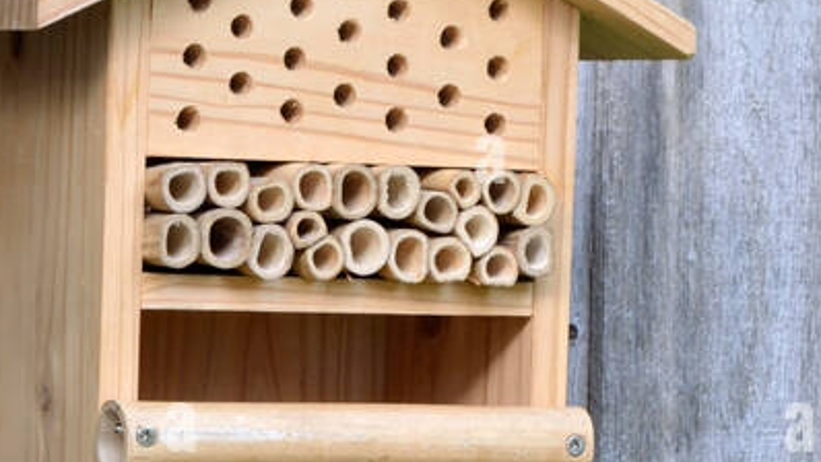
1. Along whichever side is longest, how long is the bundle of bamboo tubes, in m?
0.12
2. What's the distance to the bundle of bamboo tubes from the camera position, in m?
1.23
3. How far is the wooden insect house from me, looking through this camera, in m?
1.23
